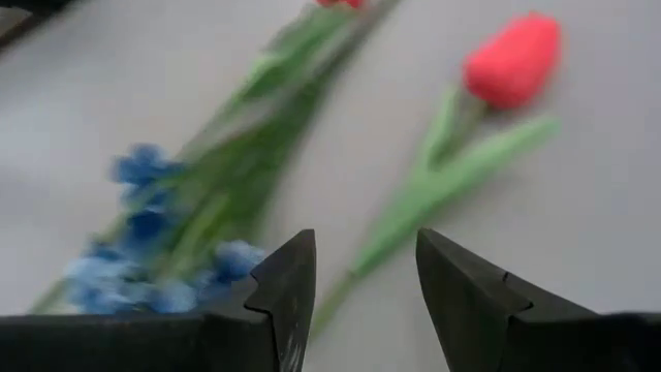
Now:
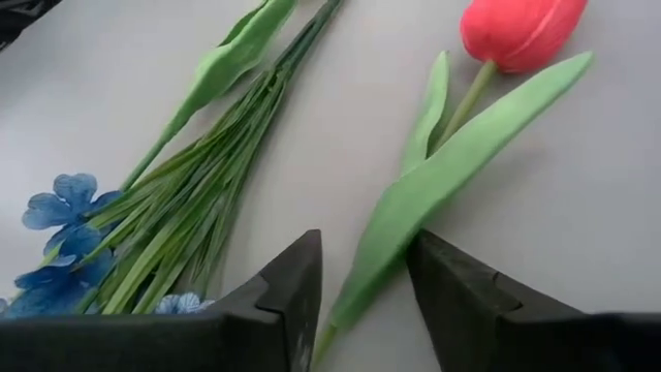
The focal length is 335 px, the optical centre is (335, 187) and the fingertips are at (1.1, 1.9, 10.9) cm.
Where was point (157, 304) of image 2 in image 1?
[219, 248]
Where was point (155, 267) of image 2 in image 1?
[217, 221]
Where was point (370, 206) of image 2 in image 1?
[381, 198]
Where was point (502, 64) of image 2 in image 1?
[491, 104]
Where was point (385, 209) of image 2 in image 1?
[393, 204]
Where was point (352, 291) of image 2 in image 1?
[366, 253]
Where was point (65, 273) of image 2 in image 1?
[147, 220]
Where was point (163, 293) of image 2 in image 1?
[224, 241]
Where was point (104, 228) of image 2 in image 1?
[173, 188]
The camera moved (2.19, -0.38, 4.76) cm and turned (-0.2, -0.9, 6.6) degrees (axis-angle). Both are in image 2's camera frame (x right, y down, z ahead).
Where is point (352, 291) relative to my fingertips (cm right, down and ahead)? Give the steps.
In image 1: (366, 253)
Lens distortion: small
Corrected for the turn = (366, 253) rotated by (0.2, 0.9, -6.6) degrees = (379, 248)
Parallax in y = 248 - 291 = -43 px
Pixels from centre = 248 - 187 = 61 px
Depth = (focal length · move down - pixels from centre · move ahead) / parallax = (335 · (-0.38) - 61 · 4.76) / (-43) = (-127.3 - 290.36) / (-43) = -417.66 / (-43) = 9.7 cm
Right of the camera = (x - centre x) · depth / focal length = (352 - 335) · 9.7 / 335 = 0.5 cm
Down from the camera = (y - centre y) · depth / focal length = (291 - 187) · 9.7 / 335 = 3.0 cm
Offset = (right, down, depth) - fingertips = (0.5, 3.0, 9.7) - (1.1, 1.9, 10.9) = (-0.6, 1.1, -1.2) cm
Between the fingers? yes
